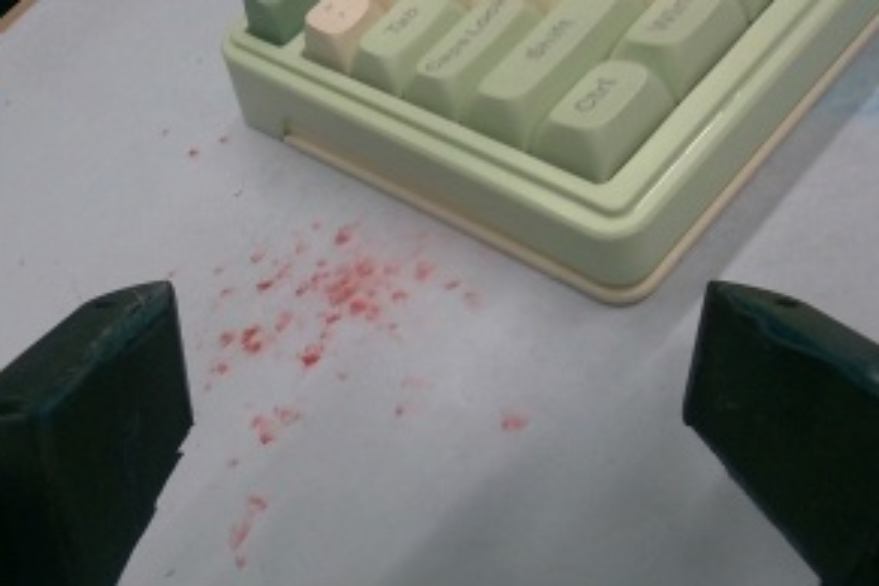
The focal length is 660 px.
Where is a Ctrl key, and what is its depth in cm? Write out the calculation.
Location: (614, 104)
Edge pixels: (559, 168), (648, 70)
Apparent size = sqrt((648 - 559)^2 + (168 - 70)^2) = 132 px
True size ≈ 2.3 cm
Depth = focal length * true size / apparent size = 660 * 2.3 / 132 = 11.5 cm
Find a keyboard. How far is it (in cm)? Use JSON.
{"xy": [566, 122], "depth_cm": 12.0}
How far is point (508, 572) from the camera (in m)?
0.113
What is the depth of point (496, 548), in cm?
11.6
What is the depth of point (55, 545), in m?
0.070
